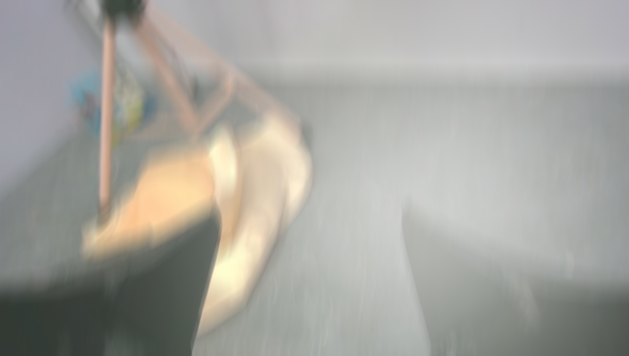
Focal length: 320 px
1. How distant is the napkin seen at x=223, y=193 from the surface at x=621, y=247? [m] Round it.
0.48 m.
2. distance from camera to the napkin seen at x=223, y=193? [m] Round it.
0.45 m.
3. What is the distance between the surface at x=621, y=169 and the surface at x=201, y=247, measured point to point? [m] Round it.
0.53 m.
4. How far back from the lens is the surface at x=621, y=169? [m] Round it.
0.41 m.
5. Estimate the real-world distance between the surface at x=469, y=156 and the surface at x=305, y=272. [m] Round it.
0.29 m.
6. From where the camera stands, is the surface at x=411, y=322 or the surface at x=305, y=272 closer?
The surface at x=411, y=322.
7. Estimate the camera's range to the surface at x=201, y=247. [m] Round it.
0.13 m.
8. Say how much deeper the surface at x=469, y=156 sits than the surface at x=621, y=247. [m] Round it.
0.12 m.
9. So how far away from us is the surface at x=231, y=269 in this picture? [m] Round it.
0.39 m.
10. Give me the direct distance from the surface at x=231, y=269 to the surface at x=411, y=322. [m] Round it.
0.22 m.
